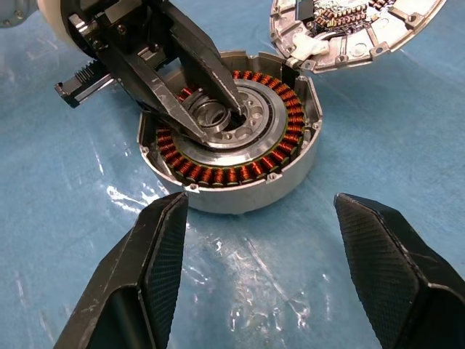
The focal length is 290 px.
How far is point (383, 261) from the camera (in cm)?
7.2
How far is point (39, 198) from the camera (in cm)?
17.9
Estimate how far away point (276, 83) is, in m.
0.157
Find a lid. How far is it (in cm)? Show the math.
Pixel: (322, 35)
Edges: (271, 36), (413, 36)
Span in pixels = 413 − 271 = 142 px
True span ≈ 7.3 cm
Distance from the camera = focal length × true span ÷ span in pixels = 290 × 7.3 ÷ 142 = 14.9 cm
